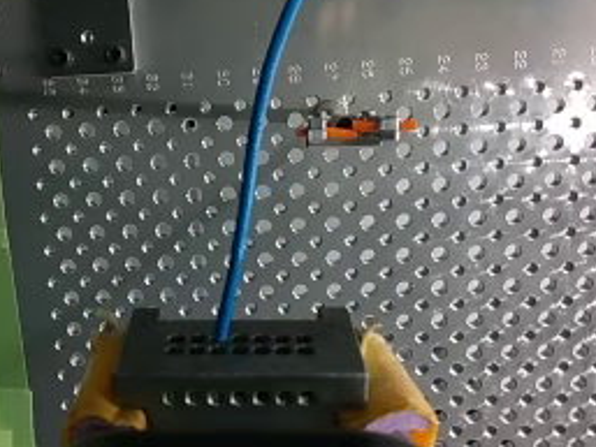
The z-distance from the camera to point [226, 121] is 39.6 cm.
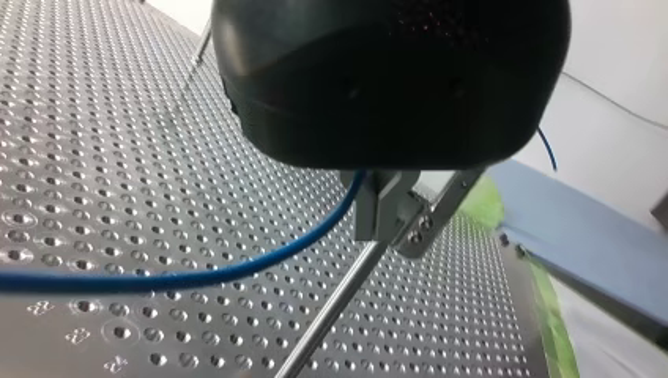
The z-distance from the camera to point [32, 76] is 37.3 cm.
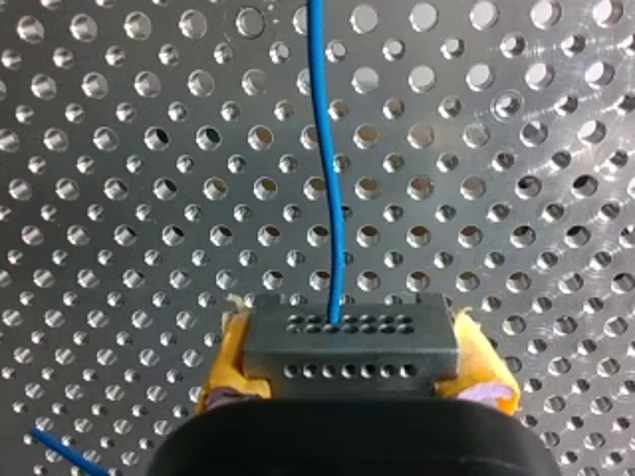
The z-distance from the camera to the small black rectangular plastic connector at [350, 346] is 11.8 cm.
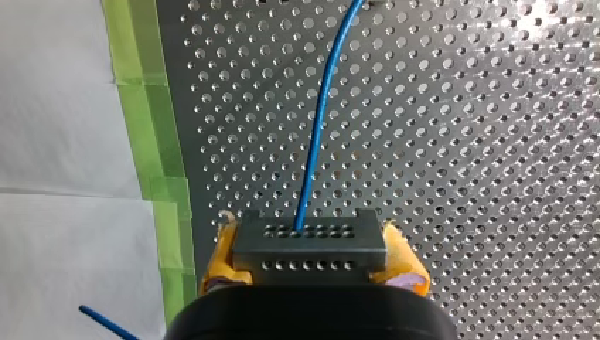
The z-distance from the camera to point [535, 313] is 45.4 cm.
